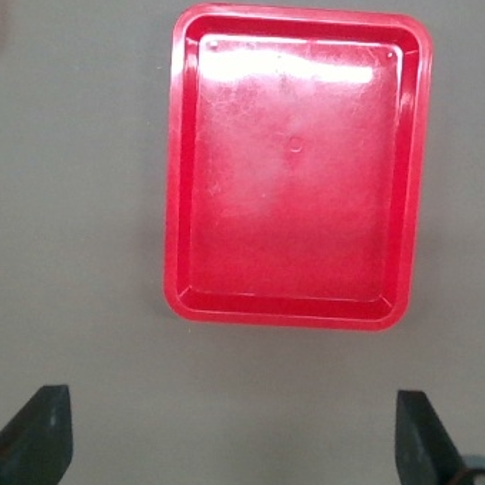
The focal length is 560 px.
Q: Could you tell me whether the plain red tray at (298, 105) would fit into a gap 10 cm wide? Return a boolean.
A: false
Q: Can you tell how far the plain red tray at (298, 105) is from the camera, in centimetres?
A: 59.7 cm
